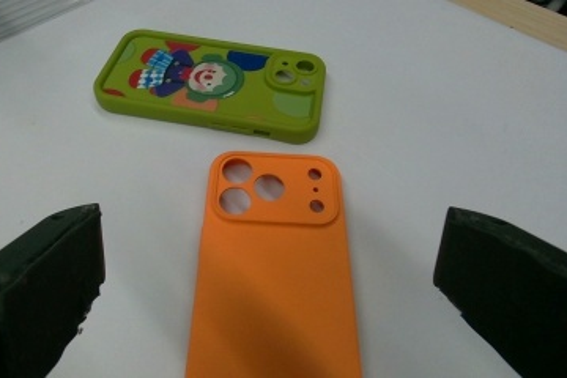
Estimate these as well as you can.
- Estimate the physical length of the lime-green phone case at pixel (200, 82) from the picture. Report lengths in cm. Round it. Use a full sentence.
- The estimate for the length of the lime-green phone case at pixel (200, 82) is 15 cm.
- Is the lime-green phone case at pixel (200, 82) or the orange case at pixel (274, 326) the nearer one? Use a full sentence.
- Of the orange case at pixel (274, 326) and the lime-green phone case at pixel (200, 82), the one nearer the lens is the orange case.
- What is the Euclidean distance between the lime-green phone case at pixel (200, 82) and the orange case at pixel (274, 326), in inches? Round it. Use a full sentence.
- Between the lime-green phone case at pixel (200, 82) and the orange case at pixel (274, 326), the distance is 6 in.
